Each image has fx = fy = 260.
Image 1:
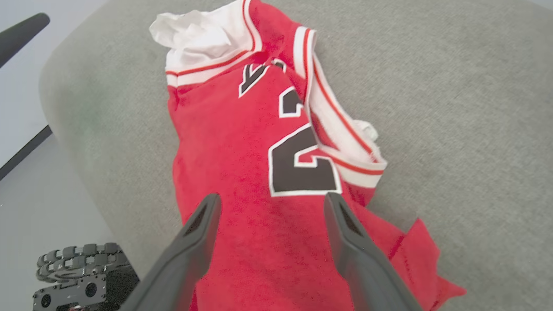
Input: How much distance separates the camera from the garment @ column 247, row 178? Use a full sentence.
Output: The distance between the lens and the garment @ column 247, row 178 is 7.0 inches.
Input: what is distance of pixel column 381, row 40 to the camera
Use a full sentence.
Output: Seen from the camera, pixel column 381, row 40 lies at a depth of 10.7 inches.
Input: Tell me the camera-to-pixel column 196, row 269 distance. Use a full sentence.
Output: Pixel column 196, row 269 appears at a camera distance of 3.1 inches.
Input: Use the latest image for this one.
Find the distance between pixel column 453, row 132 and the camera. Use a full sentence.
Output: Pixel column 453, row 132 appears at a camera distance of 8.4 inches.
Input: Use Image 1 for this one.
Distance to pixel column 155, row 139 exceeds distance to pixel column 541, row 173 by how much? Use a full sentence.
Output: Relative to the camera, pixel column 155, row 139 is deeper than pixel column 541, row 173 by 4.0 inches.
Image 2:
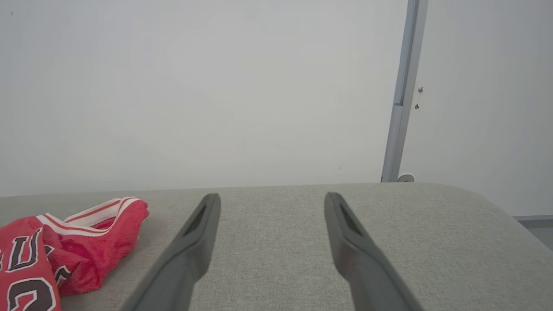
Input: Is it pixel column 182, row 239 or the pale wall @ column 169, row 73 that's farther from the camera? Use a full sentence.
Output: Between pixel column 182, row 239 and the pale wall @ column 169, row 73, the one lying at greater depth is the pale wall @ column 169, row 73.
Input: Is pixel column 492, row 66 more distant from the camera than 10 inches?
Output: Yes.
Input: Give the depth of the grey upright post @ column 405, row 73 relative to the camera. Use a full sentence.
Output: The estimated depth of the grey upright post @ column 405, row 73 from the camera is 24.0 inches.
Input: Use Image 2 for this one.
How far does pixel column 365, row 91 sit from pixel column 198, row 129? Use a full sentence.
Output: Measured in 3D, the distance from pixel column 198, row 129 to pixel column 365, row 91 is 15.0 inches.
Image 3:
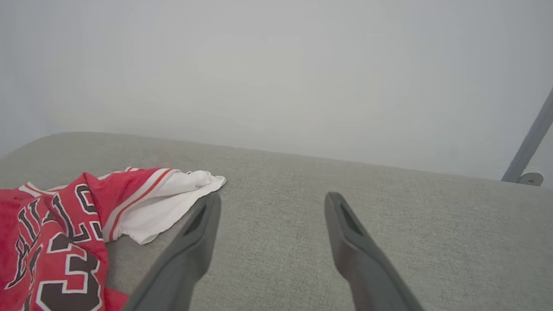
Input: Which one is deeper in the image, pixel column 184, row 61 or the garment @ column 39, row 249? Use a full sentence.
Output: Seen from the camera, of the garment @ column 39, row 249 and pixel column 184, row 61 the further one is pixel column 184, row 61.
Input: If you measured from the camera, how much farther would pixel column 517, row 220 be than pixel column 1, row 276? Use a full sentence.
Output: The depth of pixel column 517, row 220 exceeds that of pixel column 1, row 276 by 2.7 inches.
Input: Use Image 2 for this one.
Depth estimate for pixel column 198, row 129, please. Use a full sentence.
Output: Pixel column 198, row 129 is at a depth of 23.6 inches.
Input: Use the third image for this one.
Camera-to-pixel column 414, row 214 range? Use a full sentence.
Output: Along the camera's viewing axis, pixel column 414, row 214 is 11.5 inches out.
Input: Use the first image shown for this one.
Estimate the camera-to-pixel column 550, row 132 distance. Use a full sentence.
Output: Pixel column 550, row 132 has a depth from the camera of 7.9 inches.
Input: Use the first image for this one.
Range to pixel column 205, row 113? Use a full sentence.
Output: Pixel column 205, row 113 has a depth from the camera of 8.6 inches.
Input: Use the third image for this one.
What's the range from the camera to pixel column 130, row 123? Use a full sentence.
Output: The depth of pixel column 130, row 123 is 28.1 inches.
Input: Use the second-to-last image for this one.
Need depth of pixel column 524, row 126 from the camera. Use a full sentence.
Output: Pixel column 524, row 126 has a depth from the camera of 26.2 inches.
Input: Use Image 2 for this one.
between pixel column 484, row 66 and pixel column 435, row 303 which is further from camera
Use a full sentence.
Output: Of pixel column 484, row 66 and pixel column 435, row 303, the more distant from the viewpoint is pixel column 484, row 66.
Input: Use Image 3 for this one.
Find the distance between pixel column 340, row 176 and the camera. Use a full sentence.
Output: Pixel column 340, row 176 lies at roughly 14.3 inches from the camera.
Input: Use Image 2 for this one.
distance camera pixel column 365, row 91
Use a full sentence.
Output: Pixel column 365, row 91 sits 22.4 inches from the camera.
